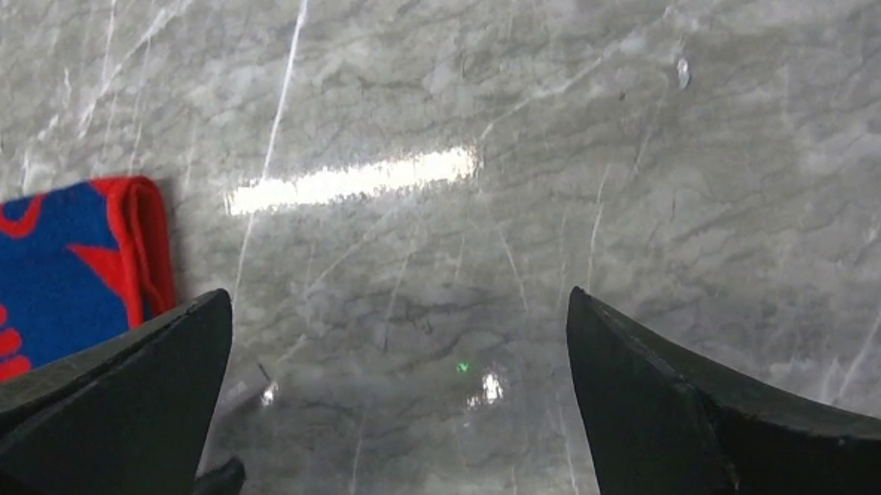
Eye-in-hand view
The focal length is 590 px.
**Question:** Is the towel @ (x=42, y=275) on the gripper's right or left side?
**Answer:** left

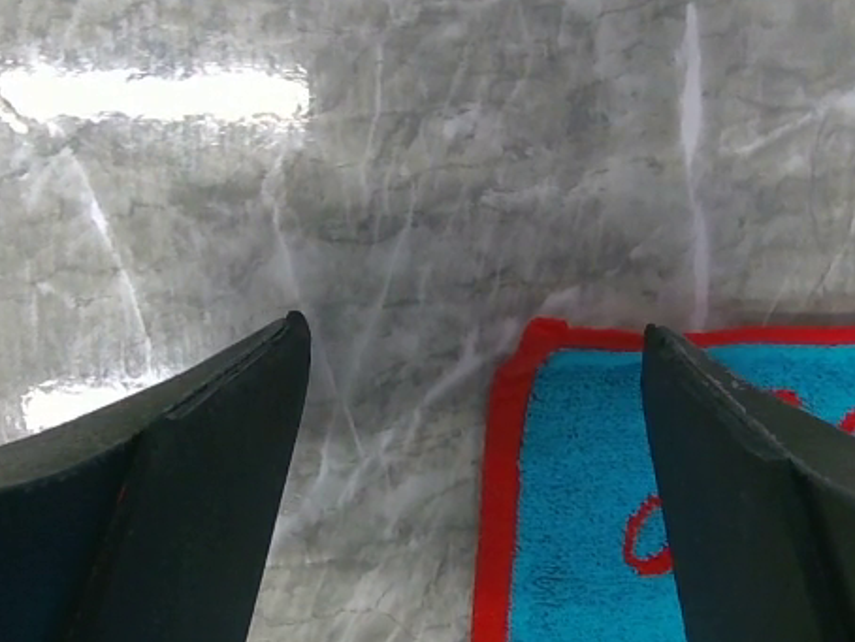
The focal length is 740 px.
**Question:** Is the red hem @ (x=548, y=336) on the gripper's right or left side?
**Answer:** right

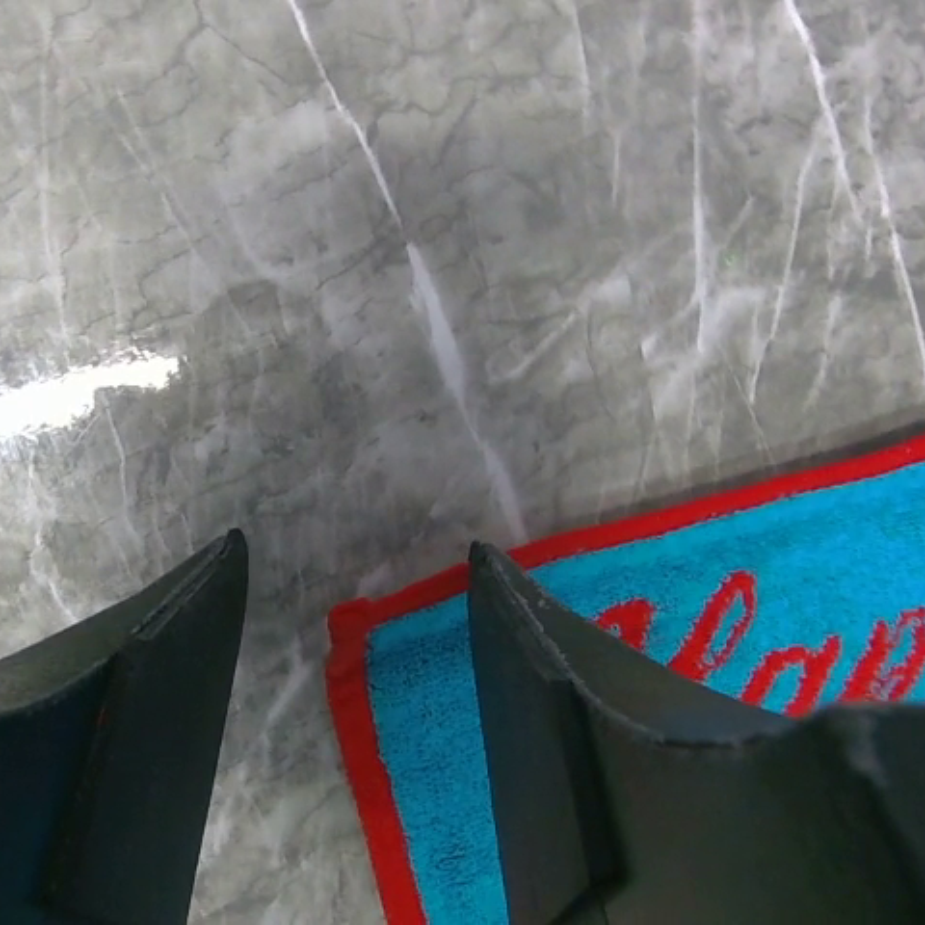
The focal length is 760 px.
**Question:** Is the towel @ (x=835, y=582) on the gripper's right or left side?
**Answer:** right

